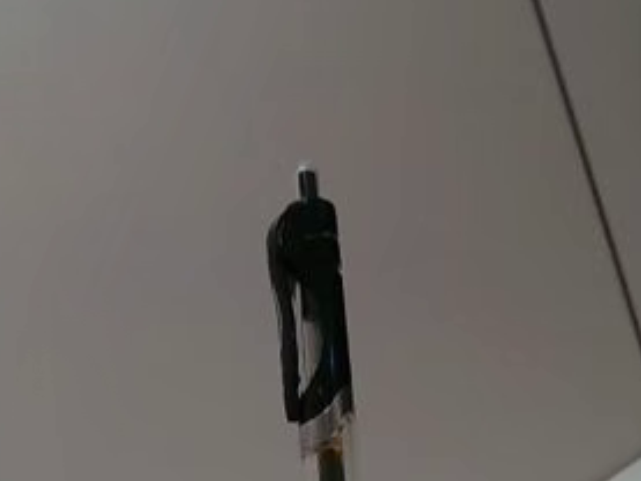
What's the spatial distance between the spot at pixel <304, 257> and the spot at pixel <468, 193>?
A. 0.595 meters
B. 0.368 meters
B
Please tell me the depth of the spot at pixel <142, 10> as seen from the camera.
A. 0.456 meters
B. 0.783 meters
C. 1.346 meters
A
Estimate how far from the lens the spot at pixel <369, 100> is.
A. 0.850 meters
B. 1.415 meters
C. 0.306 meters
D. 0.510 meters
D
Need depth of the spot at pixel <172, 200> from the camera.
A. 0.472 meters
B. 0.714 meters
A
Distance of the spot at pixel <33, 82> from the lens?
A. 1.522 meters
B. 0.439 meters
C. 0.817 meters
B
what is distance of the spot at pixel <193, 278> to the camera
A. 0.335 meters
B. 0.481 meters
B
